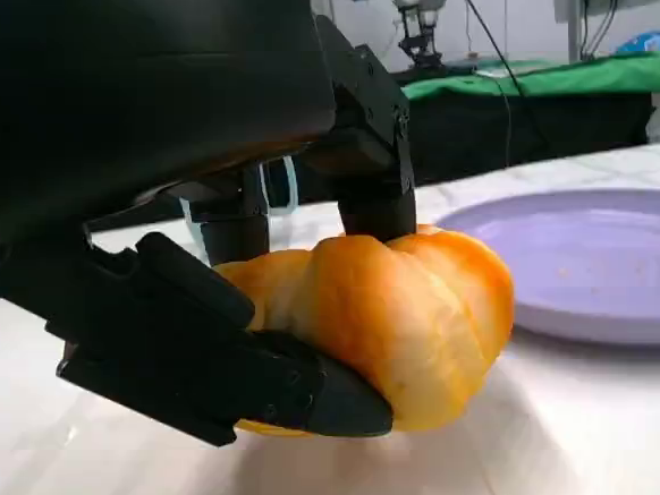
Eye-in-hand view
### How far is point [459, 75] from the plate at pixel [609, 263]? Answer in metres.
about 0.979 m

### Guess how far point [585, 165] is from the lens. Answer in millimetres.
about 523 mm

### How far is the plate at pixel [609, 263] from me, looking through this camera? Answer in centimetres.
about 26.8 cm

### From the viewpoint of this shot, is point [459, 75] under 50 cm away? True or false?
false

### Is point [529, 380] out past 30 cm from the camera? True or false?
false

